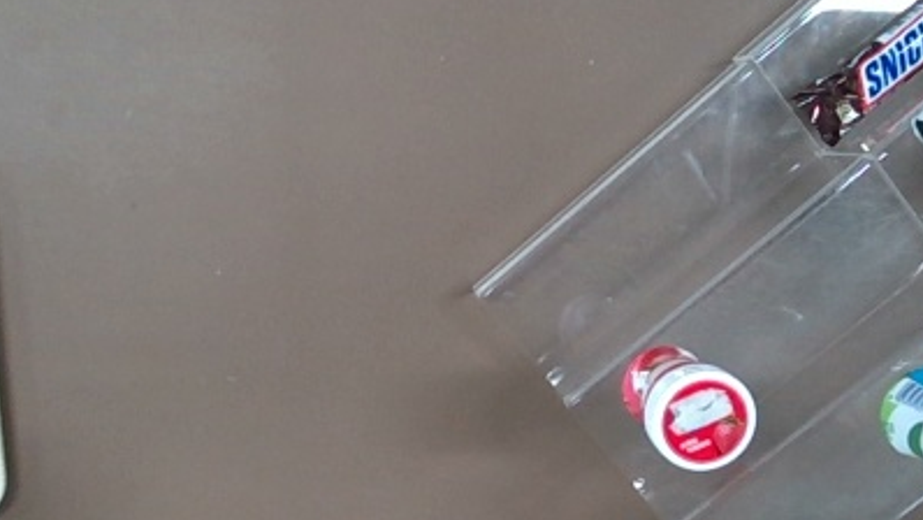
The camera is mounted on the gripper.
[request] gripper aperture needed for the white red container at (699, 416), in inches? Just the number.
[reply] 1.8
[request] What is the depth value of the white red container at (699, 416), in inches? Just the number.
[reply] 16.8
